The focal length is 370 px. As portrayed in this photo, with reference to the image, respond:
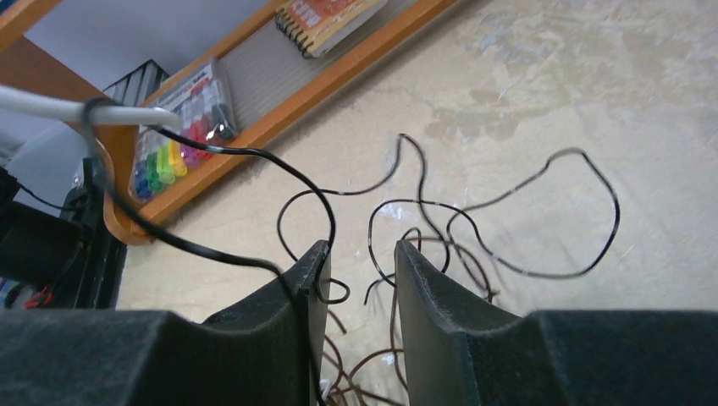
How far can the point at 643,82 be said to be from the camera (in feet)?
0.65

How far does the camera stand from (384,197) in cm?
23.7

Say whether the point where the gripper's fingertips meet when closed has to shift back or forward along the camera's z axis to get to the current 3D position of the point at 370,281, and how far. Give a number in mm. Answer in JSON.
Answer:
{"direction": "forward", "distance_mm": 64}

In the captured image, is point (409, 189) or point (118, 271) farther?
point (118, 271)

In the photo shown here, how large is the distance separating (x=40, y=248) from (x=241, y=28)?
0.930 feet

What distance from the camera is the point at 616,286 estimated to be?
0.527 ft

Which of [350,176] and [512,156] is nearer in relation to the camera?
[512,156]

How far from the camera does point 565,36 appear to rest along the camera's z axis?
0.769 ft

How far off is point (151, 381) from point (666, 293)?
0.19 metres

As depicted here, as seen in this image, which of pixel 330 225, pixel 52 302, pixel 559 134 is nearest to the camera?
pixel 559 134

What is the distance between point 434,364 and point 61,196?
0.53m

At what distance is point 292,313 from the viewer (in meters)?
0.08

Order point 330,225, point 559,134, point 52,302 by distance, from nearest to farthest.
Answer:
point 559,134 → point 330,225 → point 52,302

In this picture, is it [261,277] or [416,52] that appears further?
[416,52]

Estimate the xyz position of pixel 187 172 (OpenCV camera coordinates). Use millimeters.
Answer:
(-147, -30, 302)

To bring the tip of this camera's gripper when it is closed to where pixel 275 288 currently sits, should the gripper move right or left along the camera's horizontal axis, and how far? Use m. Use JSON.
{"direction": "left", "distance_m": 0.021}

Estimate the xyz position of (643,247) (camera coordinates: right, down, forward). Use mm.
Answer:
(124, 17, 163)

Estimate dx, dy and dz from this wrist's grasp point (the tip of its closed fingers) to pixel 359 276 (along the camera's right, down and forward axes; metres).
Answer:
(-0.002, 0.025, 0.069)

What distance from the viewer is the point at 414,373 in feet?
0.29

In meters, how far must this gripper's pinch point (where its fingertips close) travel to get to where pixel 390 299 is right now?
0.07

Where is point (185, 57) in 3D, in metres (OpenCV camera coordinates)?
(-0.249, -0.210, 0.504)

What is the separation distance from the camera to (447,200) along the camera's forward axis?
0.22 meters

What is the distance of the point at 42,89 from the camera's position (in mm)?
309

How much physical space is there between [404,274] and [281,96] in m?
0.24

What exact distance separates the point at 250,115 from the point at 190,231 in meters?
0.11

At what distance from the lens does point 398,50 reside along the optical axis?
0.977 ft
